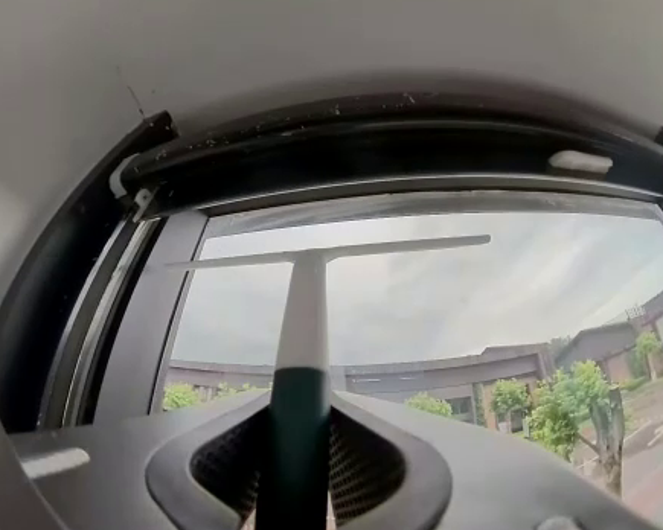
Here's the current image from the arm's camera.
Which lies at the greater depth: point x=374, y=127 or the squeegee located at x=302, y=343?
point x=374, y=127
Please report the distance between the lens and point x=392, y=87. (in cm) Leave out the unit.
23.2
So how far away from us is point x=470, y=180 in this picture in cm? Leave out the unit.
22.3
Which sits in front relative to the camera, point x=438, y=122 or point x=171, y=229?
point x=438, y=122
